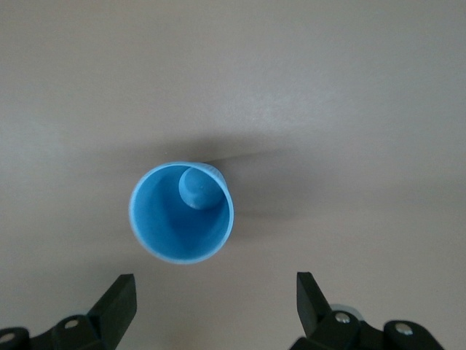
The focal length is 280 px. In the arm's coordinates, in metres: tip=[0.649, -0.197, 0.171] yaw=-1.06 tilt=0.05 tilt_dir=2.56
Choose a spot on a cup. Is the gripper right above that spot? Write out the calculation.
Cup: at (183, 211)
Where the gripper would land: (224, 237)
Error right in the picture ≈ -0.054 m
Error up in the picture ≈ -0.002 m
Picture right, in the arm's axes = (cos(yaw), sin(yaw)) = (cos(-1.06), sin(-1.06)) = (0.489, -0.872)
Picture up, in the arm's axes = (-sin(yaw), cos(yaw)) = (0.872, 0.489)
Move = error right × picture right + error up × picture up = -0.054 × (0.489, -0.872) + (-0.002) × (0.872, 0.489) = (-0.028, 0.046) m
Target = tip + move = (0.649, -0.197) + (-0.028, 0.046) = (0.621, -0.151) m
Distance to move = √((-0.028)² + 0.046²) = 0.054 m
Lined up (within 0.02 m)? 0.054 ≥ 0.02, so no
